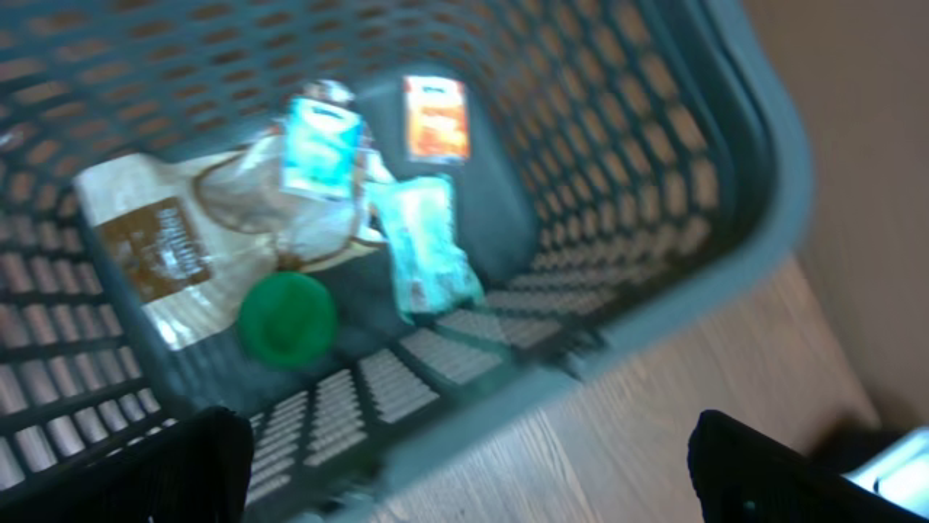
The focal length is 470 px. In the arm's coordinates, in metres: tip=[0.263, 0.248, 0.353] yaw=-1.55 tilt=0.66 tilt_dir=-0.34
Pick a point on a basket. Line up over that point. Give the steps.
Basket: at (633, 186)
Spot straight below the gripper: (365, 360)
Gap right in the image ~ 0.174 m
Gap up in the image ~ 0.125 m
Image right, in the arm's axes = (cos(yaw), sin(yaw)) = (cos(-1.55), sin(-1.55)) = (0.021, -1.000)
Image up, in the arm's axes = (-sin(yaw), cos(yaw)) = (1.000, 0.021)
Move = gap right * image right + gap up * image up = 0.174 * (0.021, -1.000) + 0.125 * (1.000, 0.021) = (0.129, -0.171) m
New position = tip + move = (0.263, 0.248) + (0.129, -0.171) = (0.392, 0.077) m
Length of the move = sqrt(0.129**2 + (-0.171)**2) = 0.214 m
Lined up before moving (within 0.02 m)? 0.214 >= 0.02, so no
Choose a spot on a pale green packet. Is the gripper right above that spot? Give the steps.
Pale green packet: at (437, 282)
Spot straight below the gripper: (365, 360)
Gap right in the image ~ 0.059 m
Gap up in the image ~ 0.067 m
Image right, in the arm's axes = (cos(yaw), sin(yaw)) = (cos(-1.55), sin(-1.55)) = (0.021, -1.000)
Image up, in the arm's axes = (-sin(yaw), cos(yaw)) = (1.000, 0.021)
Move = gap right * image right + gap up * image up = 0.059 * (0.021, -1.000) + 0.067 * (1.000, 0.021) = (0.068, -0.058) m
New position = tip + move = (0.263, 0.248) + (0.068, -0.058) = (0.331, 0.190) m
Length of the move = sqrt(0.068**2 + (-0.058)**2) = 0.089 m
Lined up (within 0.02 m)? 0.089 >= 0.02, so no
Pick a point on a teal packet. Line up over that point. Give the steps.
Teal packet: at (324, 125)
Spot straight below the gripper: (365, 360)
Gap right in the image ~ -0.041 m
Gap up in the image ~ 0.182 m
Image right, in the arm's axes = (cos(yaw), sin(yaw)) = (cos(-1.55), sin(-1.55)) = (0.021, -1.000)
Image up, in the arm's axes = (-sin(yaw), cos(yaw)) = (1.000, 0.021)
Move = gap right * image right + gap up * image up = -0.041 * (0.021, -1.000) + 0.182 * (1.000, 0.021) = (0.181, 0.045) m
New position = tip + move = (0.263, 0.248) + (0.181, 0.045) = (0.444, 0.293) m
Length of the move = sqrt(0.181**2 + 0.045**2) = 0.187 m
Lined up before moving (within 0.02 m)? 0.187 >= 0.02, so no
